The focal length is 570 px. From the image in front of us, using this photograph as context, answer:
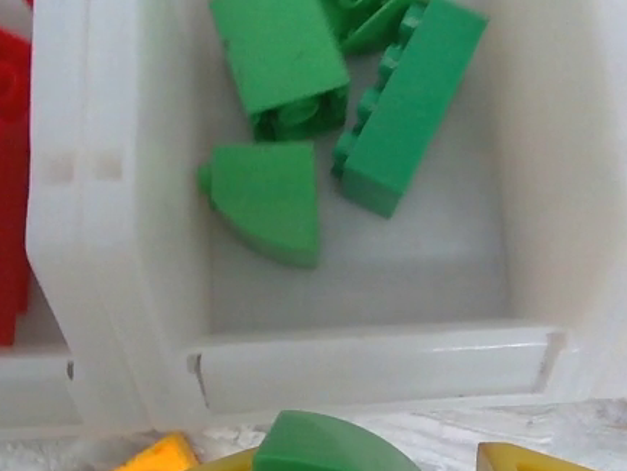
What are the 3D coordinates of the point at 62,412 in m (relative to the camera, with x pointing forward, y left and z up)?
(0.145, 0.062, -0.044)

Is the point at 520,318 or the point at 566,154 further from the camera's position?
the point at 520,318

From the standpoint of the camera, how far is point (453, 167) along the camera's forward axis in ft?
0.645

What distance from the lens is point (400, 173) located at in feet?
0.529

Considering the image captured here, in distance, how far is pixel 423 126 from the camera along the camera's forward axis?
0.537 feet

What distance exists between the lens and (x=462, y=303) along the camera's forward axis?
0.185m

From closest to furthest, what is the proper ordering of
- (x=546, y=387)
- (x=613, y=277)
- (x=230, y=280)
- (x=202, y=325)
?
(x=613, y=277), (x=546, y=387), (x=202, y=325), (x=230, y=280)

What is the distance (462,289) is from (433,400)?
5.1cm

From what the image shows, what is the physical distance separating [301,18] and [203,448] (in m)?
0.135

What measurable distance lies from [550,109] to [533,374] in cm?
7.0

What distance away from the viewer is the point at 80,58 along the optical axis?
12.2cm

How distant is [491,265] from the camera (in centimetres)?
18.8

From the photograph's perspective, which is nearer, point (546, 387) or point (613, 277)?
point (613, 277)

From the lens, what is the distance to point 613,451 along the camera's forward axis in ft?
0.577

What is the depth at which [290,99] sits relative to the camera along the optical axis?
0.167 metres

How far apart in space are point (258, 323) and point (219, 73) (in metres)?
0.085

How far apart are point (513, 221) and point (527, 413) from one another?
0.064 meters

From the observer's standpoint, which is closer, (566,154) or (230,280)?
(566,154)

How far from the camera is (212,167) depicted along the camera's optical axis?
165 mm

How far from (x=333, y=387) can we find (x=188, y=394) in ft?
0.117

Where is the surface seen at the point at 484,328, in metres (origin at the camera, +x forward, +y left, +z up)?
(0.145, -0.045, -0.024)

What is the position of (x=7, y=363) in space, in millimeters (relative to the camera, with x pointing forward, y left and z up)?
(140, 72, -30)

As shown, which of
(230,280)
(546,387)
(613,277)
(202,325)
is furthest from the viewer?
(230,280)
